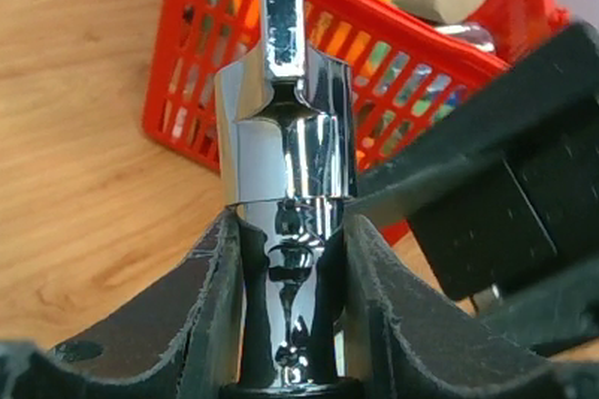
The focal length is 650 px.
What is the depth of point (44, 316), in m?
0.43
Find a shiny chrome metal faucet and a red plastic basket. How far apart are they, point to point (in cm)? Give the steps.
Shiny chrome metal faucet: pixel (286, 121), depth ≈ 12.5 cm
Red plastic basket: pixel (417, 69), depth ≈ 46.2 cm
Offset across the image ≈ 10.2 cm
Depth offset = 46.2 - 12.5 = 33.7 cm
Distance = sqrt(offset across the image^2 + depth offset^2) = sqrt(10.2^2 + 33.7^2) = 35.2 cm
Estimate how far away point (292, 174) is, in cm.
12.4
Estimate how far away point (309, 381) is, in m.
0.12
